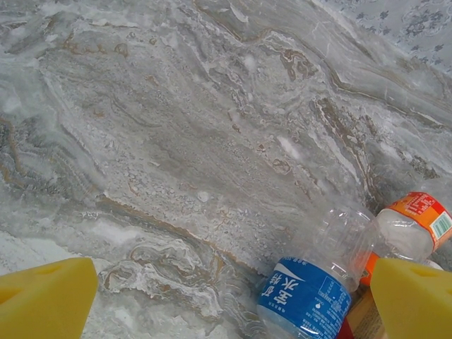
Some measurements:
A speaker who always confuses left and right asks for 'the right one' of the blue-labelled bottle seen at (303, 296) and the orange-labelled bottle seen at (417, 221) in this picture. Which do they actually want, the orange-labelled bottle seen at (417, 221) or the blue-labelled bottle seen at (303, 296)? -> The blue-labelled bottle.
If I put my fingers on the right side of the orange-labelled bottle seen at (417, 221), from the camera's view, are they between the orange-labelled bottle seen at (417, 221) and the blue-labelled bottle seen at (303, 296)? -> No.
